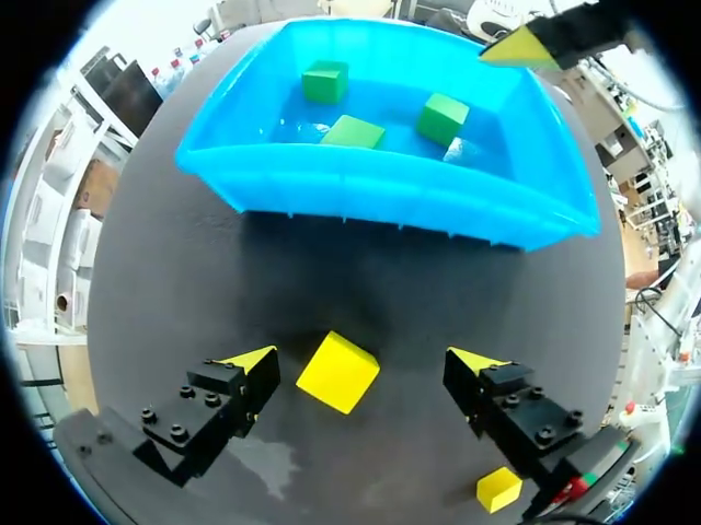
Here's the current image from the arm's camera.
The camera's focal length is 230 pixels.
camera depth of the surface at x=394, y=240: 145 millimeters
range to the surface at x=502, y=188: 76 millimeters
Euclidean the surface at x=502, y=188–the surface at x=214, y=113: 140 millimeters
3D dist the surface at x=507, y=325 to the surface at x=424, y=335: 67 millimeters
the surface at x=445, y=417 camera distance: 125 millimeters
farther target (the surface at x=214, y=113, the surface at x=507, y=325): the surface at x=507, y=325
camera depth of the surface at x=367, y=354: 121 millimeters
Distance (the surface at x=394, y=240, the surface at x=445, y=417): 126 millimeters
